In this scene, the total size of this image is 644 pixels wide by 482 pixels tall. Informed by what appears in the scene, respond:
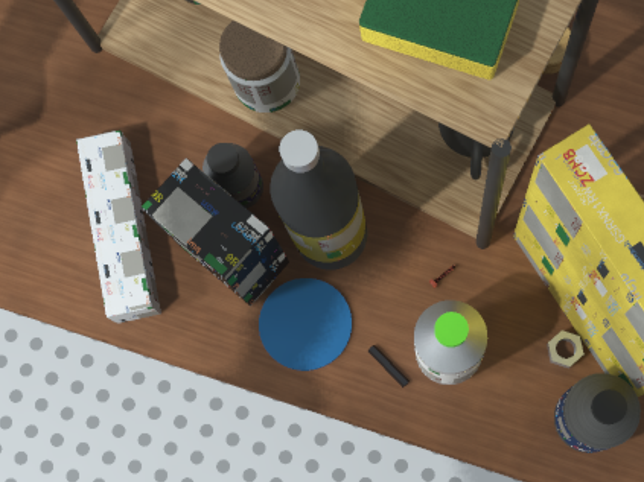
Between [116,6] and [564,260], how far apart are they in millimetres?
566

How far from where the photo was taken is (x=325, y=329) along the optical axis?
3.916ft

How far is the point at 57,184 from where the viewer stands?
4.127 feet

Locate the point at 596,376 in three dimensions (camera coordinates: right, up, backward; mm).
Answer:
(251, -124, -1058)

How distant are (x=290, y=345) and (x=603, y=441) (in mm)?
333

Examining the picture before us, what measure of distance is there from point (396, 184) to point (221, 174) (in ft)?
0.618

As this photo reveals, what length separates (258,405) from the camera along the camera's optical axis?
6.524 ft

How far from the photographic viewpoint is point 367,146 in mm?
1223

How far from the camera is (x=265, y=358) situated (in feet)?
3.927

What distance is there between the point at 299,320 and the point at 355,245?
103mm

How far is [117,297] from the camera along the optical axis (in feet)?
3.874

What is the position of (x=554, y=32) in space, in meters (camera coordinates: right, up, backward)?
(0.180, 0.161, -0.899)

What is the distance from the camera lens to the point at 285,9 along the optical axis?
924 mm

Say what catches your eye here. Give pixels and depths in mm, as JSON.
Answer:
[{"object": "box", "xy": [216, 231], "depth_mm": 1067}, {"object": "bottle", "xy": [235, 172], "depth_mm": 1148}, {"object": "jar", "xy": [258, 69], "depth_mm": 1140}, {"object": "coaster", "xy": [305, 324], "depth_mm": 1197}]

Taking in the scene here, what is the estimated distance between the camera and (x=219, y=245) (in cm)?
106.4
